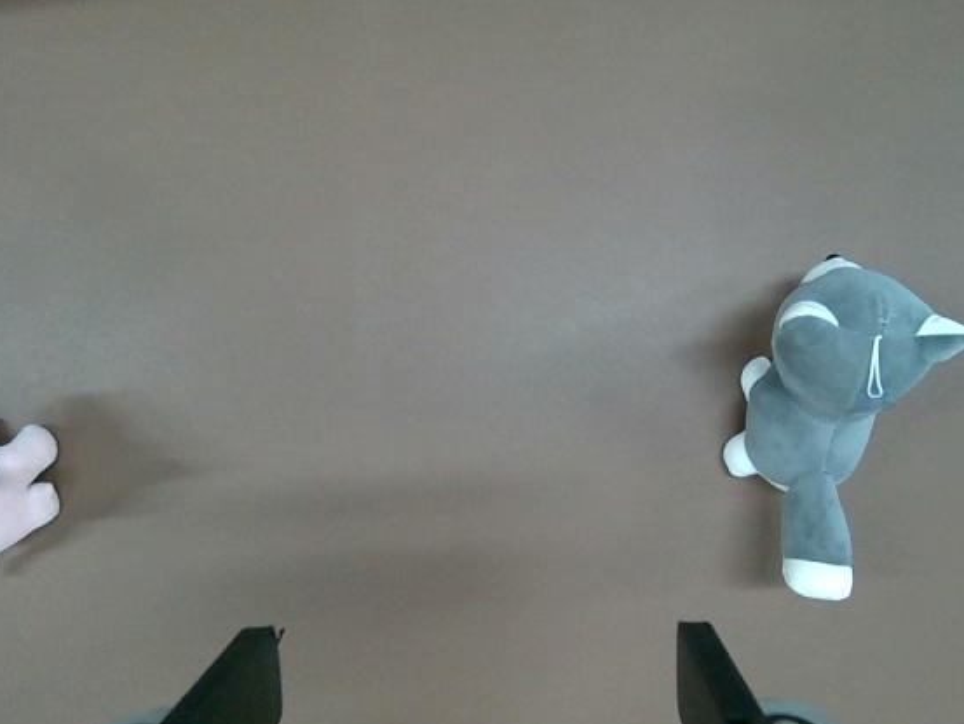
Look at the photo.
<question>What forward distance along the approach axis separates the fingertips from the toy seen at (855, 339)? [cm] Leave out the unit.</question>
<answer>33.0</answer>
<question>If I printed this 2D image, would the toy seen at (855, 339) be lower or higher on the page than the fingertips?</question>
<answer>higher</answer>
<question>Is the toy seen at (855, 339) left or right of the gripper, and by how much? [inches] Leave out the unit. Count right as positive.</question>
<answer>10.0</answer>
